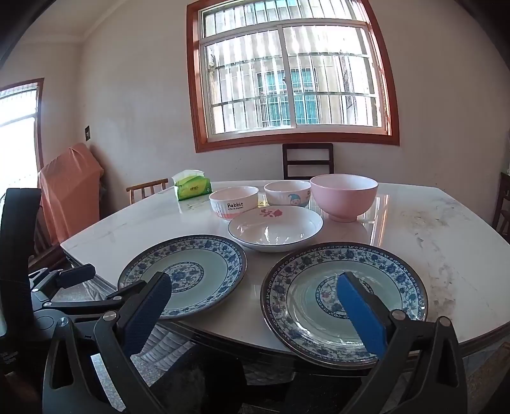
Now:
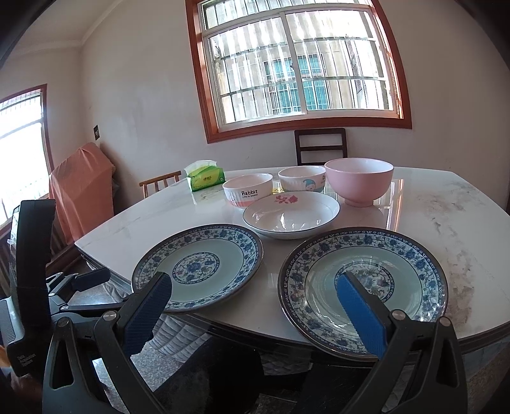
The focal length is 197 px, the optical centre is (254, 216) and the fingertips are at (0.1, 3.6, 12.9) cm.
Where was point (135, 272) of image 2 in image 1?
[121, 278]
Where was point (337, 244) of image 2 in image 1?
[319, 258]
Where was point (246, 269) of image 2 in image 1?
[229, 280]
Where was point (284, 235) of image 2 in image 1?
[267, 248]
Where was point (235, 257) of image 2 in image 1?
[219, 267]
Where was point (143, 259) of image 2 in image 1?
[129, 265]
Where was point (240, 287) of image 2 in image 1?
[223, 297]
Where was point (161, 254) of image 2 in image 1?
[146, 262]
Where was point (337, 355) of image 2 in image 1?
[318, 364]
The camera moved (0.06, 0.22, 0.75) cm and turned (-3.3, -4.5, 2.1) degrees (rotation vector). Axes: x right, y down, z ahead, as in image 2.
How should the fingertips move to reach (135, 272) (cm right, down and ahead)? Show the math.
In image 1: (121, 278)
Lens distortion: too large to triangulate
Depth by eye ≈ 24.7 cm
Right of the camera ≈ -17.8 cm
Down from the camera ≈ 8.3 cm
From the fingertips = (right, down, depth) - fingertips = (-17.8, 8.3, 24.7) - (0.1, 3.6, 12.9) = (-17.9, 4.7, 11.8) cm
Would closing now pinch that exact spot? no
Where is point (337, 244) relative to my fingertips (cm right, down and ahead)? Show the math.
In image 1: (319, 258)
Lens distortion: small
Without the rotation = (319, 258) rotated by (3.3, 4.5, -2.1) degrees = (337, 245)
Shift in y = 245 - 244 = 1 px, too small to triangulate
Depth by eye ≈ 25.0 cm
Right of the camera ≈ 11.4 cm
Down from the camera ≈ 3.8 cm
From the fingertips = (right, down, depth) - fingertips = (11.4, 3.8, 25.0) - (0.1, 3.6, 12.9) = (11.3, 0.2, 12.1) cm
Would closing now pinch that exact spot? no
